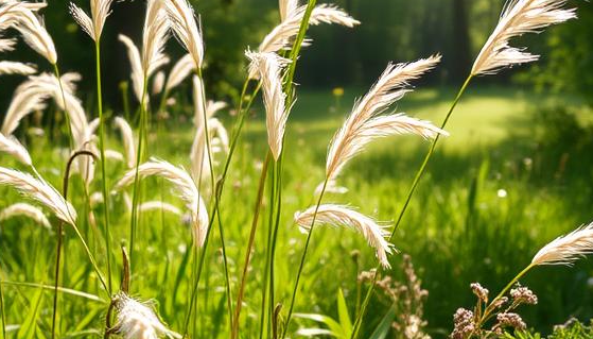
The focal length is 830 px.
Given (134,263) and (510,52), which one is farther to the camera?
(134,263)

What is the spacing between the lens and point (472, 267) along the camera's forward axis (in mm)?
3070

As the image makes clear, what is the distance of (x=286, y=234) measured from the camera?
312 cm

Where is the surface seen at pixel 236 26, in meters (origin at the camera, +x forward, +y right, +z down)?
(15.14, -1.05, -2.57)

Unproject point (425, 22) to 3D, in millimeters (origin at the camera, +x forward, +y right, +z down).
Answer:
(45939, 7251, -8208)

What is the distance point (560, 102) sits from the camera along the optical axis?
1046 centimetres

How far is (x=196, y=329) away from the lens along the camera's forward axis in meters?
2.15

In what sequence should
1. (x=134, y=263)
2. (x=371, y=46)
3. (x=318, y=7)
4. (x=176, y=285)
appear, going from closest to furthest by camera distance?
(x=318, y=7)
(x=176, y=285)
(x=134, y=263)
(x=371, y=46)

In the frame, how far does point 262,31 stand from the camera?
15288mm

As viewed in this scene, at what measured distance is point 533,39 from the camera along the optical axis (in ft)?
42.8

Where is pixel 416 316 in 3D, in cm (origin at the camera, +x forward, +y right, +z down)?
(166, 24, 29)

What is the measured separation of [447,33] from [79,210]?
42.6 meters

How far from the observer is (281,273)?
8.08 feet

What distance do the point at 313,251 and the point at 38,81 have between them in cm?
149

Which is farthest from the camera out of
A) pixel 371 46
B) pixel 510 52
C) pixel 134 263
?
pixel 371 46

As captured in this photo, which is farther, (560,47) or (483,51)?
(560,47)

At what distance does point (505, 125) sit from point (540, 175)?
7.36 m

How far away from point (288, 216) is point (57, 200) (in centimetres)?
218

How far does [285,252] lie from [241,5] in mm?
15208

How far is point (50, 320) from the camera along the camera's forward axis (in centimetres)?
230

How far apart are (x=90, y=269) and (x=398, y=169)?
4.94m

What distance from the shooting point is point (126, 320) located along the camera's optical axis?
786 mm

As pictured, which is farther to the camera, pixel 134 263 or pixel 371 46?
pixel 371 46
